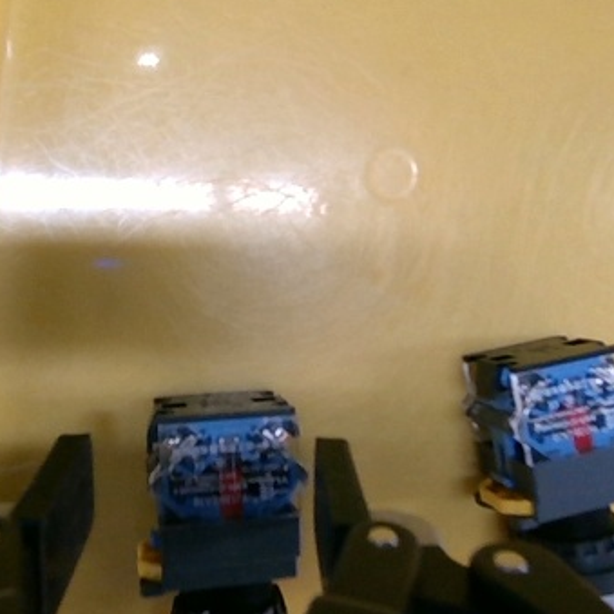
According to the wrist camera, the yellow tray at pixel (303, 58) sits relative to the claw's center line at 10.1 cm up.
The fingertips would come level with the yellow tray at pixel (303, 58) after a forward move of 4.2 cm.
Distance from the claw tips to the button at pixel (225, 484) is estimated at 0.5 cm.
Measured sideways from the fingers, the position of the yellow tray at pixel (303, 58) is 2.5 cm right.
